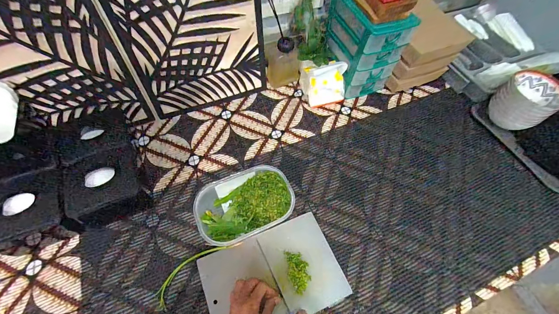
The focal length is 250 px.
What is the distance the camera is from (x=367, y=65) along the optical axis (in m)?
0.642

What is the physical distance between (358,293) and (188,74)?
0.599 metres

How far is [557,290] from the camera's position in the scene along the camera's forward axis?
47.47 inches

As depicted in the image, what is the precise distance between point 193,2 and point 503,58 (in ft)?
2.942

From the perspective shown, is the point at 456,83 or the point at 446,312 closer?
the point at 446,312

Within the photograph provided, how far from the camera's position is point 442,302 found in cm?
46.7

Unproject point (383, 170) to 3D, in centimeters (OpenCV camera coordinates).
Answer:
(25.2, 3.3, 61.5)

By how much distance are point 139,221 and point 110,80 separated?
1.017 ft

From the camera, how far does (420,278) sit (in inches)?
19.09

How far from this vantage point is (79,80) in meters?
0.523

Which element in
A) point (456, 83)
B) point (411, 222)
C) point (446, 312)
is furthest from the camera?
point (456, 83)

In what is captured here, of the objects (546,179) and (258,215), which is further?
(546,179)

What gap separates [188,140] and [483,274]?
70.2cm

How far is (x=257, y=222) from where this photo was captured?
50.6 cm

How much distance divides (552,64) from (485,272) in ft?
2.069

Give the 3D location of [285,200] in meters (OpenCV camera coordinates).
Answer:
(0.013, 0.088, 0.511)

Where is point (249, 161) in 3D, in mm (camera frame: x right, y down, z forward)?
(-72, 10, 613)

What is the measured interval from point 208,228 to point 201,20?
435mm

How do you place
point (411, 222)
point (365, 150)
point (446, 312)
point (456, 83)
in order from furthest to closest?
point (456, 83)
point (365, 150)
point (411, 222)
point (446, 312)

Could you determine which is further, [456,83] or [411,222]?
[456,83]

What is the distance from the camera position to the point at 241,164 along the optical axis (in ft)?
1.993

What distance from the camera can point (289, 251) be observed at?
490 mm

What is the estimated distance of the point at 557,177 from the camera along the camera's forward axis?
606 millimetres
